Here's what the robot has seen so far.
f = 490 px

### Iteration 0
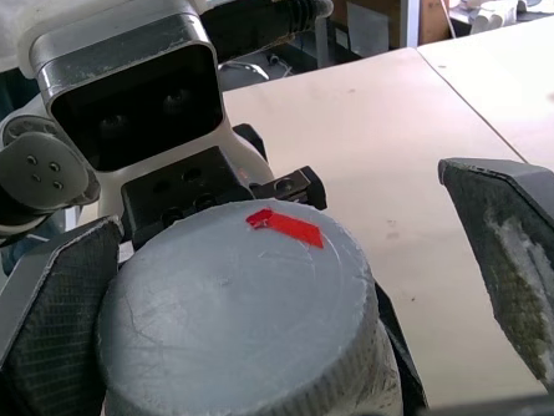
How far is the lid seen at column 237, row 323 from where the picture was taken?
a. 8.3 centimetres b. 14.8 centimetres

a


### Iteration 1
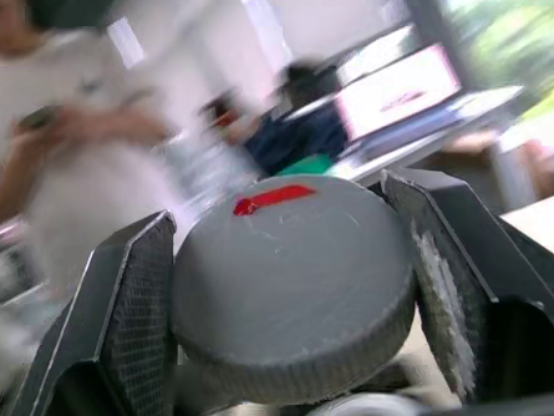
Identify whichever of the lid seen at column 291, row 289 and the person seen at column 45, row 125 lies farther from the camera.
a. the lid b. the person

b

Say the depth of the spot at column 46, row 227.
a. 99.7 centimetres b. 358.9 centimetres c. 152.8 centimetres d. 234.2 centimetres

a

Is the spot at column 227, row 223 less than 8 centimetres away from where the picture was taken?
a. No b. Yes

a

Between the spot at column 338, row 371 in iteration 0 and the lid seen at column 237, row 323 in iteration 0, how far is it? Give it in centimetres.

1.9 centimetres.

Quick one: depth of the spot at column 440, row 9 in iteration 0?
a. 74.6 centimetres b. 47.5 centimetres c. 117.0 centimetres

c

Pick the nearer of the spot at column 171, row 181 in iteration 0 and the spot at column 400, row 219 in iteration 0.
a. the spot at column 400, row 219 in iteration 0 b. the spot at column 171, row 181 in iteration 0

b

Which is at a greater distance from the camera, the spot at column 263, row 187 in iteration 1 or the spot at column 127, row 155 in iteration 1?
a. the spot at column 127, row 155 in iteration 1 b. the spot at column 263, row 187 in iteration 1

a

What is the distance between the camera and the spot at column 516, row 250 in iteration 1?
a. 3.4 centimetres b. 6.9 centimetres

b

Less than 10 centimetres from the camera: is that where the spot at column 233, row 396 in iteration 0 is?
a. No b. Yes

b

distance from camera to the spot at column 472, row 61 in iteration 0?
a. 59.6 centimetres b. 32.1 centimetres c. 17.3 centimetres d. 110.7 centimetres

a

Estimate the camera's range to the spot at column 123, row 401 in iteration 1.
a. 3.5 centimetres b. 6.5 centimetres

b

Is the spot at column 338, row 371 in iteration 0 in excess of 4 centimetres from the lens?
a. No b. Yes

b

